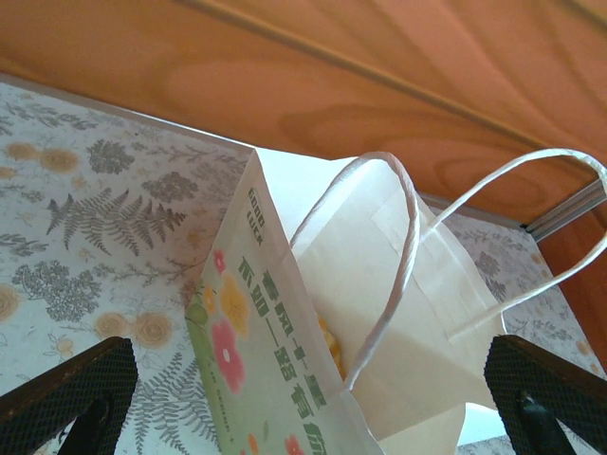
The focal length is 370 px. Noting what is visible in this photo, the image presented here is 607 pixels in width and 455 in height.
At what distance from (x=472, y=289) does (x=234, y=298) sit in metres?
0.172

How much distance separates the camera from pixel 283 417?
239 millimetres

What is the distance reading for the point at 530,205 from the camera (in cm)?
87.8

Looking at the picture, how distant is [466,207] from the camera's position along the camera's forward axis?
848mm

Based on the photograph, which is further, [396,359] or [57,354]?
[57,354]

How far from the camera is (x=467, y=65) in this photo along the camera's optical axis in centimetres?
58.3

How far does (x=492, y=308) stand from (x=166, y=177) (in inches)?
17.29

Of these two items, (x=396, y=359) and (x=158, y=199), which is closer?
(x=396, y=359)

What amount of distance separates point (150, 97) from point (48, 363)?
406 mm

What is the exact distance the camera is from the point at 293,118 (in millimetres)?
633

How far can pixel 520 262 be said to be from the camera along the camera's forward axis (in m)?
0.794

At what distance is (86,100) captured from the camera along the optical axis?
542 millimetres

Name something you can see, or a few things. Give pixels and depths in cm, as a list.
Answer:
- white paper bag (417, 284): 28.0 cm

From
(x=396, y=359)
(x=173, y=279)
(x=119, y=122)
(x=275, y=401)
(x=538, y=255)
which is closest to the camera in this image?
(x=275, y=401)

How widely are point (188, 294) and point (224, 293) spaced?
15.5 cm

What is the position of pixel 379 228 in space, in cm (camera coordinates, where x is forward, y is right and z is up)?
(30.9, 6.3, -0.2)

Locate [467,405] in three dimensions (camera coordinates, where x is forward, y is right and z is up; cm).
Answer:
(18.7, 8.3, -9.1)

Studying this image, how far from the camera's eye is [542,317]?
2.342 ft
